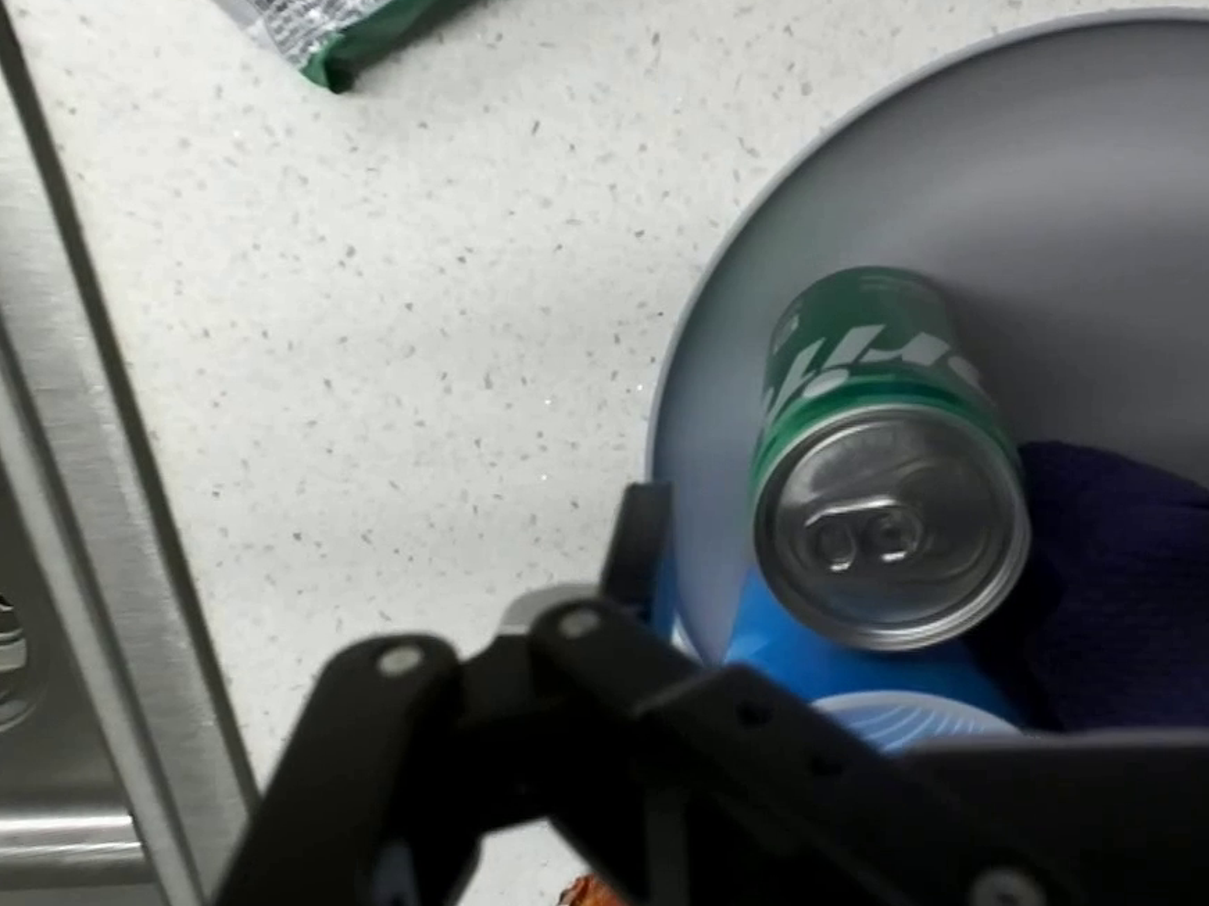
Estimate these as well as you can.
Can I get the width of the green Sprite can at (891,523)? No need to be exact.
About 52 millimetres.

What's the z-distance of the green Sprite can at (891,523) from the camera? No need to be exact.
About 202 millimetres.

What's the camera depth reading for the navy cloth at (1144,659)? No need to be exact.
About 252 millimetres.

